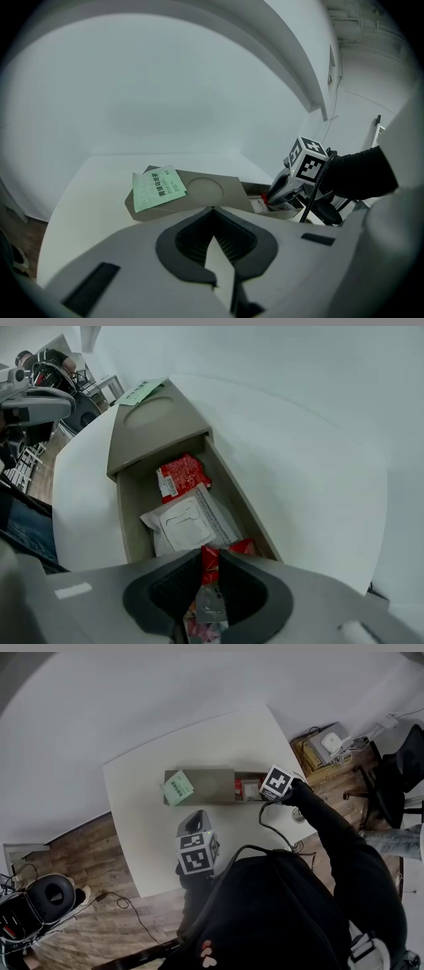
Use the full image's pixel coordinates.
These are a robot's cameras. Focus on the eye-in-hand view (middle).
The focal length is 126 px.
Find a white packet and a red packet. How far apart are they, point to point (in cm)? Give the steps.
White packet: at (185, 520), depth ≈ 12.5 cm
Red packet: at (181, 475), depth ≈ 15.0 cm
Difference in the image plane ≈ 4.9 cm
Depth difference = 15.0 − 12.5 = 2.5 cm
Total distance = √(difference in the image plane² + depth difference²) = √(4.9² + 2.5²) = 5.5 cm
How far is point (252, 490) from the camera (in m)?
0.158
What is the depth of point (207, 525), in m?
0.122
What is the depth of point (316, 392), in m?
0.192
